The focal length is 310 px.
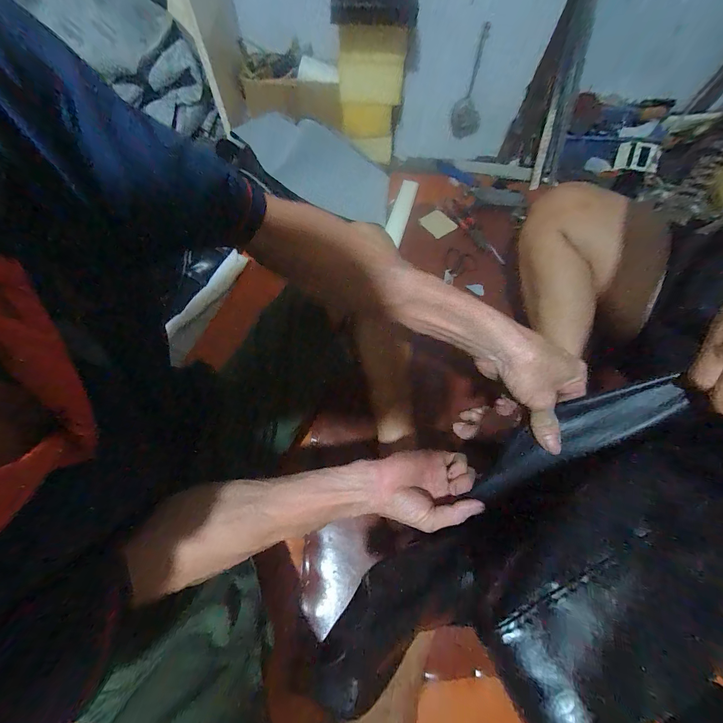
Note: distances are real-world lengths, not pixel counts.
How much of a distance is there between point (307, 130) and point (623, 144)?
0.91 metres

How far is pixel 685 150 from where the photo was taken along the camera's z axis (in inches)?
34.15

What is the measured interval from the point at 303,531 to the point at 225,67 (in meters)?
1.21

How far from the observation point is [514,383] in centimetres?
28.2

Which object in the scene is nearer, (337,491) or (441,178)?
(337,491)

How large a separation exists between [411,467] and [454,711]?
16.24 inches

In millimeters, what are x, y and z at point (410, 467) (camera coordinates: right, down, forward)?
(57, 121, 359)

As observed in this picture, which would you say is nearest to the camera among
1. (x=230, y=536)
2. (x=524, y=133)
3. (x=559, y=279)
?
(x=230, y=536)

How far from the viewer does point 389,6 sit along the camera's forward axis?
0.69m

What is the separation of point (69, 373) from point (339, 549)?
0.49 metres

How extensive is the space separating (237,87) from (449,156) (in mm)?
659

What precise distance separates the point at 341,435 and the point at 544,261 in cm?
51.0

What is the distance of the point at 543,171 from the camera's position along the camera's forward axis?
3.024 feet

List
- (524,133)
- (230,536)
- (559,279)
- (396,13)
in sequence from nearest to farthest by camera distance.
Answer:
(230,536), (559,279), (396,13), (524,133)

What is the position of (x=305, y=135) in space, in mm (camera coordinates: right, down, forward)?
(-155, -626, 865)

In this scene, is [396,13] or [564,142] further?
[564,142]

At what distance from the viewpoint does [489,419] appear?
605 mm

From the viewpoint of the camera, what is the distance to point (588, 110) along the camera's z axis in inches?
37.80

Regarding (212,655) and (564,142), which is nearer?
(212,655)

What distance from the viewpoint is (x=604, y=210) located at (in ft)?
1.60

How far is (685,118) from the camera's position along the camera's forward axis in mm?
871

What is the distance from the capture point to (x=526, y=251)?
1.955ft

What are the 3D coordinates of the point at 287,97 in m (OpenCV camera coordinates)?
(-0.211, -0.752, 0.893)
